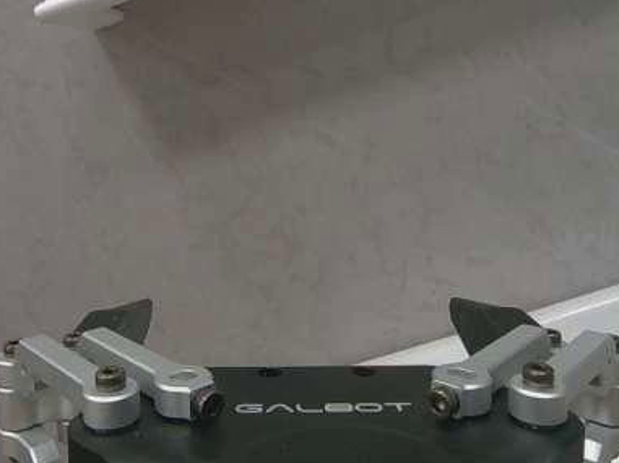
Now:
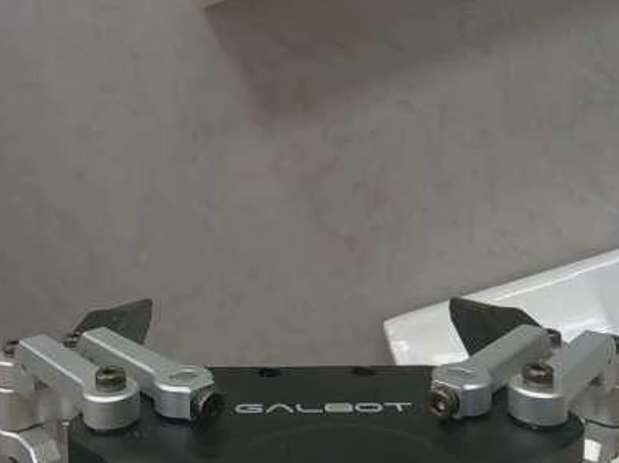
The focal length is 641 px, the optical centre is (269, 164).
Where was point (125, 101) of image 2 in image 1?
[10, 135]
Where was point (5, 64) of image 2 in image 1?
out of view
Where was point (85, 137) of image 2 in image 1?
out of view
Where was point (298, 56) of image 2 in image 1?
[203, 83]
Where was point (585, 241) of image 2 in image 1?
[532, 290]
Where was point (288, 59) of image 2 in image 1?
[192, 87]
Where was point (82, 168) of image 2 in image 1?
out of view
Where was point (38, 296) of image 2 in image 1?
out of view
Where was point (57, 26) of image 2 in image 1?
out of view
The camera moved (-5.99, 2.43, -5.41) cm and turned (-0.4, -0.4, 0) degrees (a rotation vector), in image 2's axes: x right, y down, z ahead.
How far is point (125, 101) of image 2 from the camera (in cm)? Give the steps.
Match in image 1: (10, 135)
Lens distortion: small
With the camera's turn undone = (10, 135) rotated by (0.4, 0.4, 0) degrees = (15, 131)
Parallax in x = 15 − 125 = -110 px
Pixels from centre = 15 − 269 = -254 px
Depth = (focal length × move right − pixels from centre × move ahead) ÷ parallax = (641 × (-5.99) − (-254) × (-5.41)) ÷ (-110) = (-3839.59 − 1374.14) ÷ (-110) = -5213.73 ÷ (-110) = 47.4 cm
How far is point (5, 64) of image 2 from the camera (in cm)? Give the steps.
Match in image 1: out of view, so can't triangulate
Estimated depth ≈ 46.1 cm
